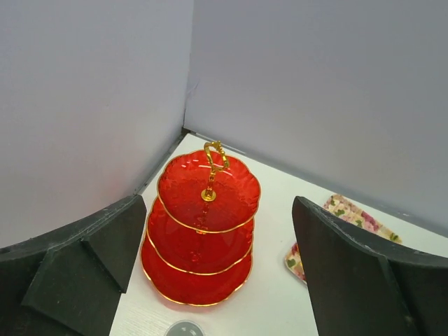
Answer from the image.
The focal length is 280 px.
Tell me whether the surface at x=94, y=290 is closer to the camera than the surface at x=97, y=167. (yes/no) yes
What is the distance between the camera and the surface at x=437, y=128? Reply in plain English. In this image, the depth of the surface at x=437, y=128 is roughly 0.593m.
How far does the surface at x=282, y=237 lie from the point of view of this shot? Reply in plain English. The picture puts the surface at x=282, y=237 at a depth of 0.674m.
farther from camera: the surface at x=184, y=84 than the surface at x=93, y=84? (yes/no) yes
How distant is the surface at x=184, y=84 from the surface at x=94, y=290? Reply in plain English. A straight line from the surface at x=94, y=290 to the surface at x=184, y=84 would be 0.701m long.
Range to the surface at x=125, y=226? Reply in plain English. Along the camera's viewing axis, the surface at x=125, y=226 is 0.120m out.
